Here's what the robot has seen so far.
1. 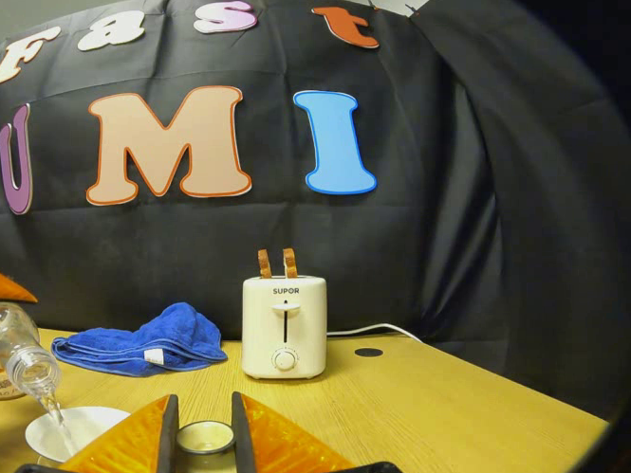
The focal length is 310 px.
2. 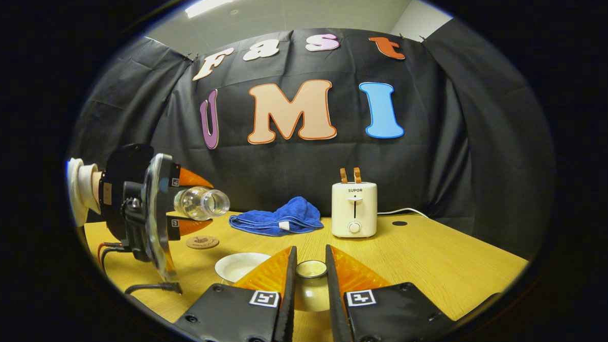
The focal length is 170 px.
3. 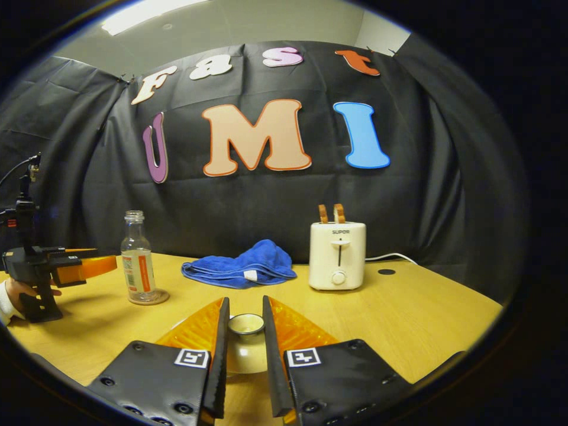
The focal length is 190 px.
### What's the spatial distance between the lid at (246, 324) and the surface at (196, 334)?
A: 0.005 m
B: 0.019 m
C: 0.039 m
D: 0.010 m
C: 0.039 m

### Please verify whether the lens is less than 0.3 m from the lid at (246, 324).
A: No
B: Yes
B: Yes

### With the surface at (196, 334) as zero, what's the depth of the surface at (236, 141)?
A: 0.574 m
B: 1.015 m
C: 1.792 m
A: 0.574 m

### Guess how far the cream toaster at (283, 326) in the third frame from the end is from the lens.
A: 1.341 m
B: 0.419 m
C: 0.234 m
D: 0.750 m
B: 0.419 m

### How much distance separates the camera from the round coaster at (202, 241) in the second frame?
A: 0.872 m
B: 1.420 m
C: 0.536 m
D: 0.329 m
D: 0.329 m

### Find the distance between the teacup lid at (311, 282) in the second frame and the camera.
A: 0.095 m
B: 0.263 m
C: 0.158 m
A: 0.095 m

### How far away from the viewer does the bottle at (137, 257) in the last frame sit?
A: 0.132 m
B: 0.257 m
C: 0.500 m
B: 0.257 m

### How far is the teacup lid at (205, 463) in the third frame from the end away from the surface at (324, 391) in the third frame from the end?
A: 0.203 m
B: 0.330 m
B: 0.330 m

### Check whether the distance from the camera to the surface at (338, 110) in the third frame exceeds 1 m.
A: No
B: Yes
A: No

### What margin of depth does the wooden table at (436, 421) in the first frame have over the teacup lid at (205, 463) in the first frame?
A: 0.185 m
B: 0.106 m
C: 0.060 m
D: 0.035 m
A: 0.185 m

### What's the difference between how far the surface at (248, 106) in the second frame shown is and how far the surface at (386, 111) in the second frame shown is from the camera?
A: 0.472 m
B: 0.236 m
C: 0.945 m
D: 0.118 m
D: 0.118 m

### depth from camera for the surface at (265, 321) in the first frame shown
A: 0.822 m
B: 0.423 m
B: 0.423 m

